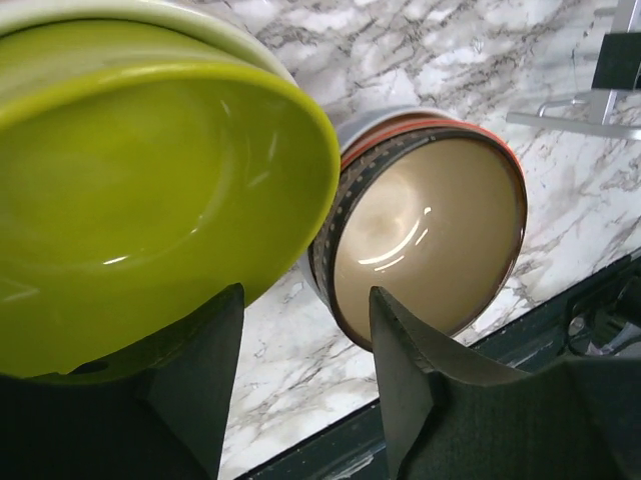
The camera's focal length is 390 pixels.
**Could you estimate how far the surface at (x=18, y=246) is from the camera?**
I'd say 12.7 centimeters.

**The surface at (x=350, y=281) vs the surface at (x=20, y=262), which is nearer the lens?**
That's the surface at (x=20, y=262).

**Depth reading at the surface at (x=222, y=241)?**
The surface at (x=222, y=241) sits about 16.1 centimeters away.

